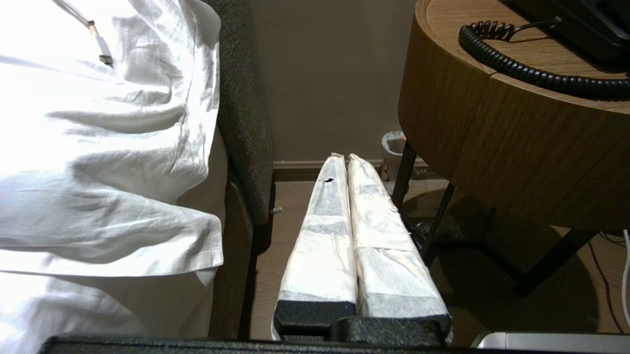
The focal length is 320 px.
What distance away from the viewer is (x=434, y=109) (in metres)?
0.379

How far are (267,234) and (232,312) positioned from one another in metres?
0.344

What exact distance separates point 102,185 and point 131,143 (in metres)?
0.044

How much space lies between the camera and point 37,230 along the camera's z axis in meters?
0.212

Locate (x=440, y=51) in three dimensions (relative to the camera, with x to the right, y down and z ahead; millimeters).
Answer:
(130, -135, 334)

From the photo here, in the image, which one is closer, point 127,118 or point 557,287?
point 127,118

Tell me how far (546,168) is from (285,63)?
1.816 feet

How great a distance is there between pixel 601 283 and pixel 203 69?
96.9 centimetres

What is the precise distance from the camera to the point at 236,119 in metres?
0.503

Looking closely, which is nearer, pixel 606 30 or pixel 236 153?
pixel 606 30

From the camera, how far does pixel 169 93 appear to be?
1.049 feet

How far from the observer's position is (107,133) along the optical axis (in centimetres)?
25.5

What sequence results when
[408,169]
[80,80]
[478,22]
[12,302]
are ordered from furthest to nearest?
[408,169] > [478,22] > [80,80] > [12,302]

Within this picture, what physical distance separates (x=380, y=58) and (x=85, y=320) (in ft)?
2.231

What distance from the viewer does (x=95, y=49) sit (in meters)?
0.287

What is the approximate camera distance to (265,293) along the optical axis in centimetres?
78.9

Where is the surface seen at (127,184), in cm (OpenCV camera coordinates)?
(-15.4, 0.3, 25.8)

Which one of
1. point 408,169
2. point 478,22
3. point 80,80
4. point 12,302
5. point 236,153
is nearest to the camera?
point 12,302

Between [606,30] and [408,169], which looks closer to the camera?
[606,30]

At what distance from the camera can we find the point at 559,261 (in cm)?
61.7

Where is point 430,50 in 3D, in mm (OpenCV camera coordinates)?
(125, -143, 350)

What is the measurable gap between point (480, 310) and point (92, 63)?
834mm

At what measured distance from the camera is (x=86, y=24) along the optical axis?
0.290m
